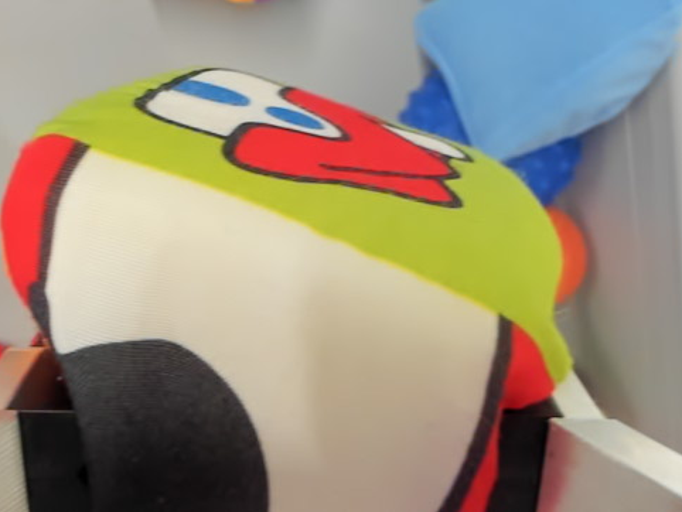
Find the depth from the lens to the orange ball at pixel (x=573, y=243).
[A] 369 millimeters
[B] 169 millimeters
A

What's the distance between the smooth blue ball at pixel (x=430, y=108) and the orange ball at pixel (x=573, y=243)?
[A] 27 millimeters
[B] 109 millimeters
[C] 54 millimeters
B

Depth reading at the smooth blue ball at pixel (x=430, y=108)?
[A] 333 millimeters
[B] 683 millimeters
A

